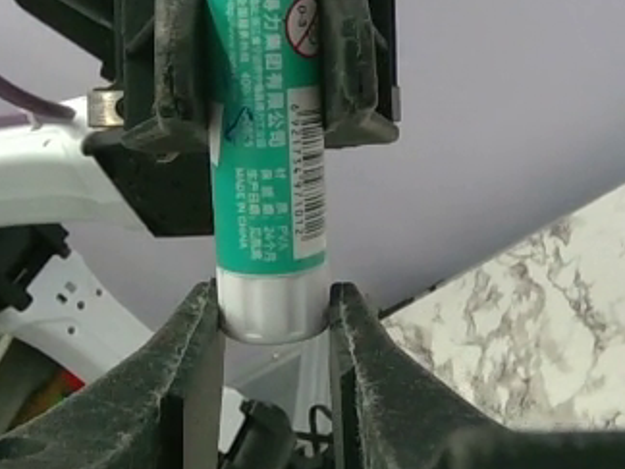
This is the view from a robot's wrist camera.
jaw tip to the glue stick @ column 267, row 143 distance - 0.04 m
